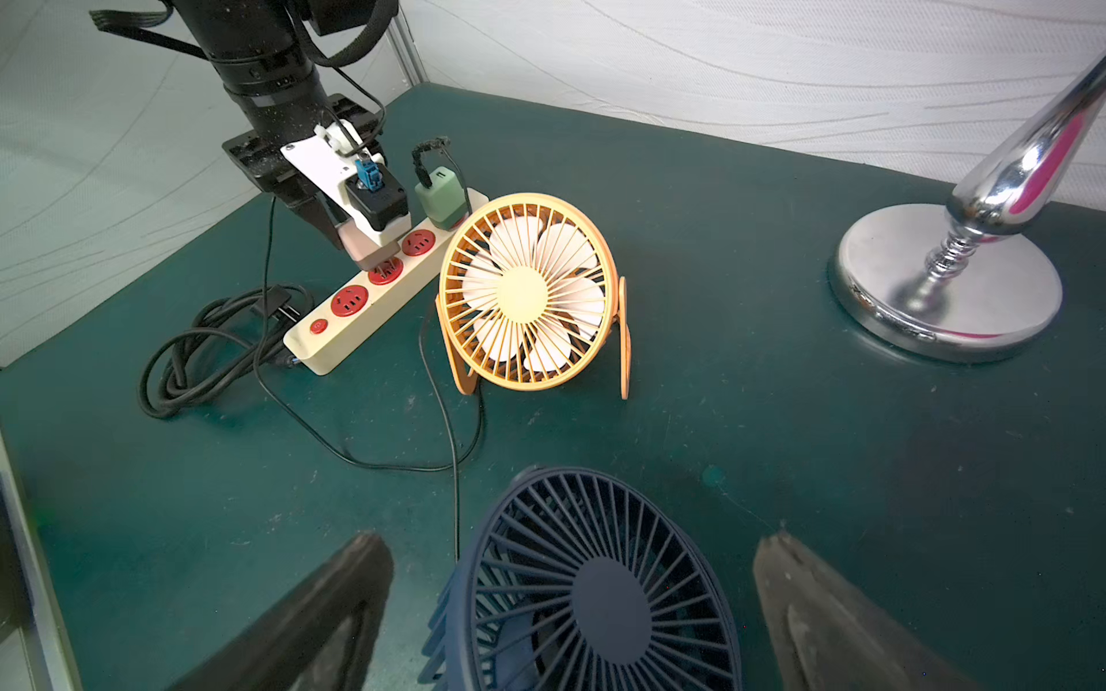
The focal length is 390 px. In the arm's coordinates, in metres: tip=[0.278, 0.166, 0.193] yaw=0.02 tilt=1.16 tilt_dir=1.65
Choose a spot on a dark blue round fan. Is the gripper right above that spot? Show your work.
Dark blue round fan: at (598, 599)
Spot straight below the gripper: (591, 608)
Gap right in the picture ≈ 0.003 m
Gap up in the picture ≈ 0.003 m
Picture right, in the arm's axes = (cos(yaw), sin(yaw)) = (cos(0.02), sin(0.02)) = (1.000, 0.020)
Picture up, in the arm's axes = (-sin(yaw), cos(yaw)) = (-0.020, 1.000)
Move = gap right × picture right + gap up × picture up = 0.003 × (1.000, 0.020) + 0.003 × (-0.020, 1.000) = (0.003, 0.003) m
New position = tip + move = (0.278, 0.166) + (0.003, 0.003) = (0.281, 0.169) m
Distance to move = √(0.003² + 0.003²) = 0.004 m
Lined up (within 0.02 m)? 0.004 < 0.02, so yes
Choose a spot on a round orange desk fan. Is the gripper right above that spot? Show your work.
Round orange desk fan: at (526, 292)
Spot straight below the gripper: (591, 608)
Gap right in the picture ≈ -0.041 m
Gap up in the picture ≈ 0.187 m
Picture right, in the arm's axes = (cos(yaw), sin(yaw)) = (cos(0.02), sin(0.02)) = (1.000, 0.020)
Picture up, in the arm's axes = (-sin(yaw), cos(yaw)) = (-0.020, 1.000)
Move = gap right × picture right + gap up × picture up = -0.041 × (1.000, 0.020) + 0.187 × (-0.020, 1.000) = (-0.045, 0.186) m
New position = tip + move = (0.278, 0.166) + (-0.045, 0.186) = (0.233, 0.352) m
Distance to move = √((-0.045)² + 0.186²) = 0.191 m
Lined up (within 0.02 m)? 0.191 ≥ 0.02, so no
